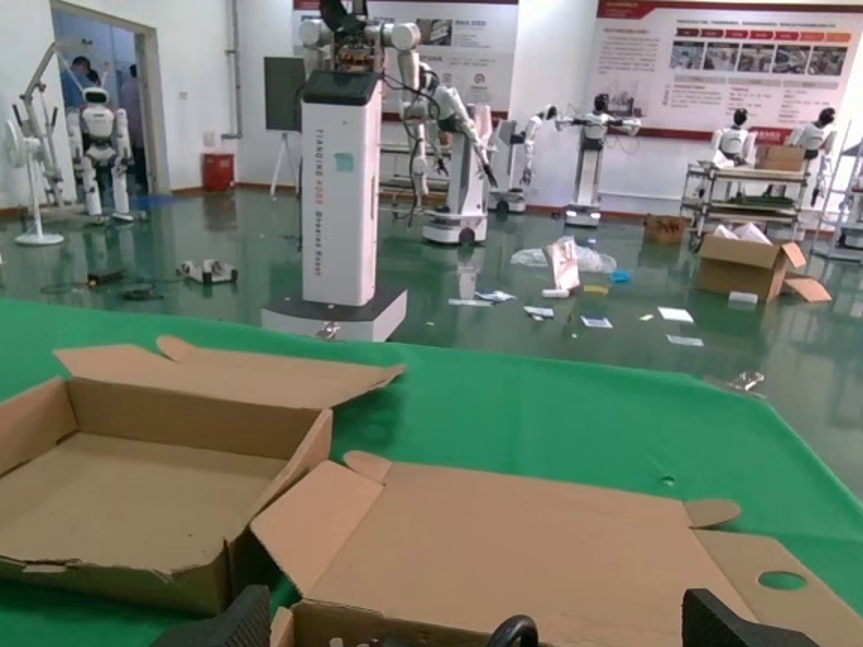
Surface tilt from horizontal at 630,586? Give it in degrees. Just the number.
12

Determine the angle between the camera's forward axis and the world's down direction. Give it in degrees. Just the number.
73

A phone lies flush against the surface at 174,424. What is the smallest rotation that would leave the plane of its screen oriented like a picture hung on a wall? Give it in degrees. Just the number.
6

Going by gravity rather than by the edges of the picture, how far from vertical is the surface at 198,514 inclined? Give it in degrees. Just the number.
90

